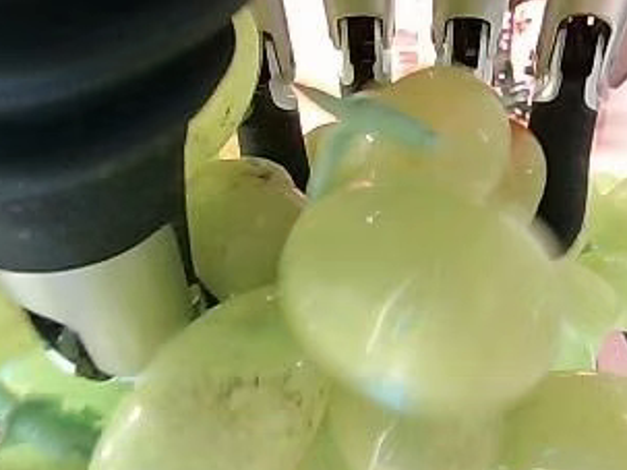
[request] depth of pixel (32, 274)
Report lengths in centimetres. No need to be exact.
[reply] 6 centimetres
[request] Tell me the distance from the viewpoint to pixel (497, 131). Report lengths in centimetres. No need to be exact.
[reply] 8 centimetres
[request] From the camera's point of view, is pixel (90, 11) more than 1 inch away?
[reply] Yes
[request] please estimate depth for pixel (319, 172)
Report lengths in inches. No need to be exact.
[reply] 3 inches
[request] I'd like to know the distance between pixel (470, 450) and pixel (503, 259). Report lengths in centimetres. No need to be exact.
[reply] 2 centimetres
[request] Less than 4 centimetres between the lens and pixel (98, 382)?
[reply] No
